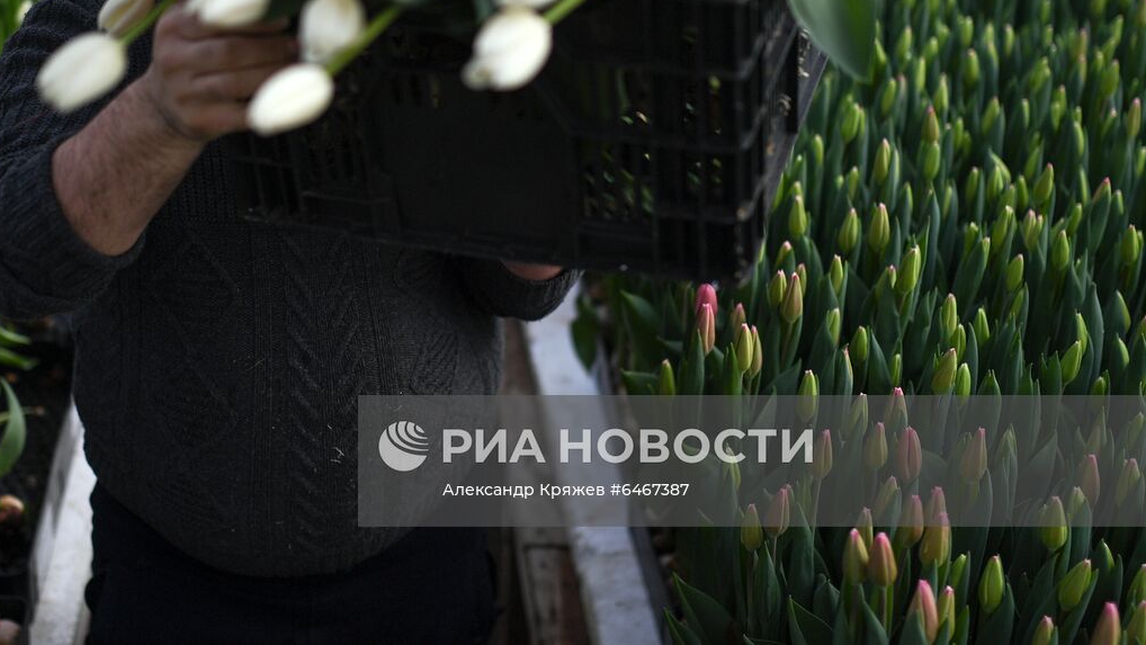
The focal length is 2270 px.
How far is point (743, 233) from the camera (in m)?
1.796
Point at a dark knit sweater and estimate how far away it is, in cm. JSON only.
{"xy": [223, 333], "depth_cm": 219.7}
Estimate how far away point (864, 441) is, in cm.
227.8
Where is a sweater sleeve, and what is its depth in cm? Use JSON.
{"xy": [21, 173], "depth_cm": 199.9}
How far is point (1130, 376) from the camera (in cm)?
232.5
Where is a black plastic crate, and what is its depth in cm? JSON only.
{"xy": [602, 97], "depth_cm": 178.0}
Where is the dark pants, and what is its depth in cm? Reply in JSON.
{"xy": [294, 605], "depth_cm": 232.0}
